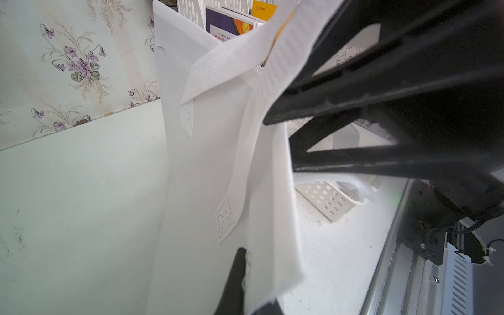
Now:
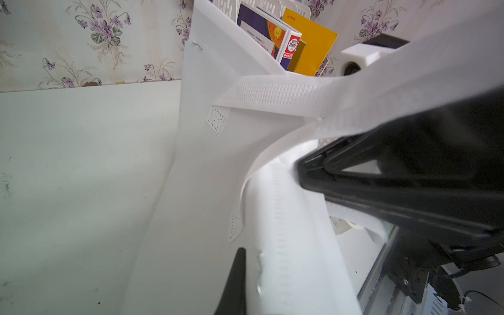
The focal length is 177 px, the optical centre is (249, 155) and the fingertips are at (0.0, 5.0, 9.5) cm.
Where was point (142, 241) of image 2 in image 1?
[153, 262]
